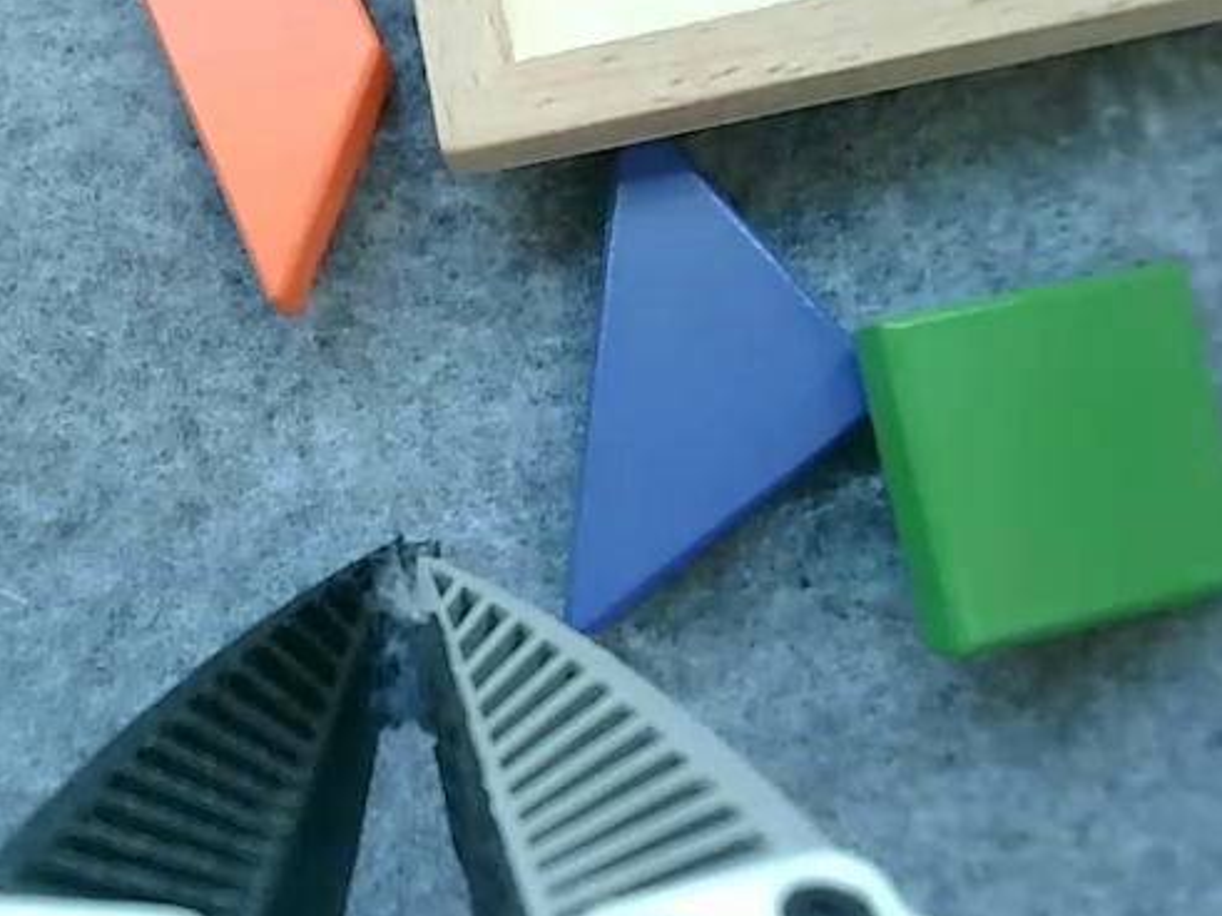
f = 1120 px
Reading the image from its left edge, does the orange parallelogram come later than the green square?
no
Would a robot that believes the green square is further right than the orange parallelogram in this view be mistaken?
no
